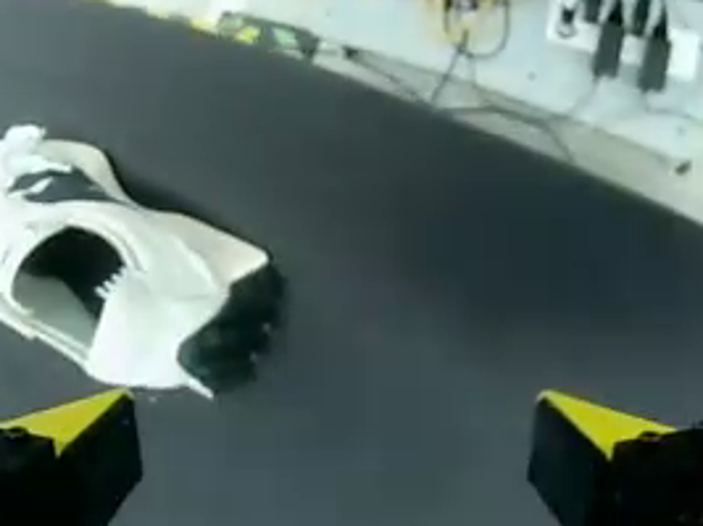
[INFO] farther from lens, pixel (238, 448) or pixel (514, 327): pixel (238, 448)
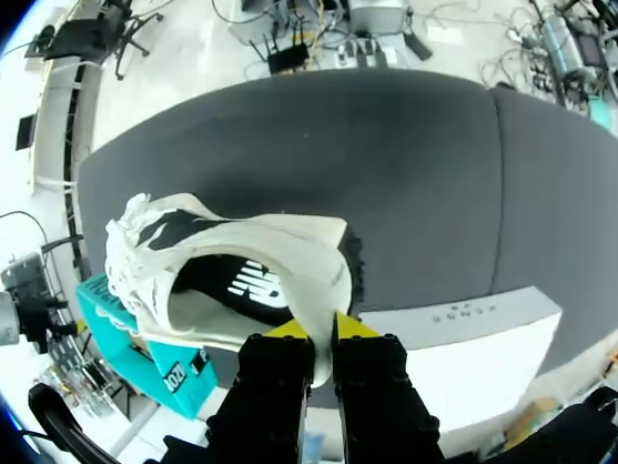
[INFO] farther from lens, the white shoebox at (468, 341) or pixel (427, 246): pixel (427, 246)
